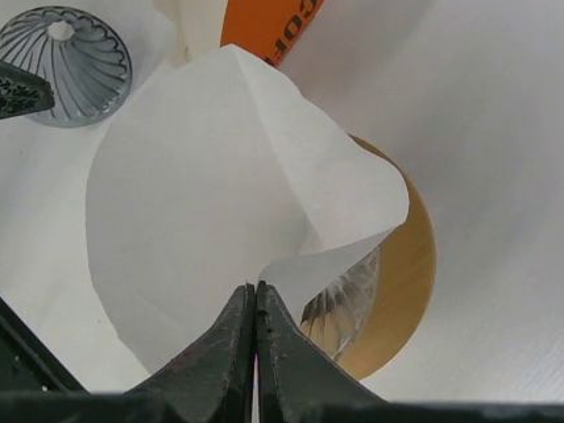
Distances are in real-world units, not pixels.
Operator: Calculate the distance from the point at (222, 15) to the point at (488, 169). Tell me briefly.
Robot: About 19.7 centimetres apart.
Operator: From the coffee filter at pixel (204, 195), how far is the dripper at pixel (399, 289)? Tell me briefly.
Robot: Best guess: 9.5 centimetres.
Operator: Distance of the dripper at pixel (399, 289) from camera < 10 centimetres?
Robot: no
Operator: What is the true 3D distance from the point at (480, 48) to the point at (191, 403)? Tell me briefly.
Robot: Roughly 34.5 centimetres in a straight line.
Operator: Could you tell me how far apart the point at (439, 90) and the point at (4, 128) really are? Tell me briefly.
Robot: Somewhere around 41.9 centimetres.
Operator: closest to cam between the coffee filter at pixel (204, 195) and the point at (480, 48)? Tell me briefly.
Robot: It's the coffee filter at pixel (204, 195).
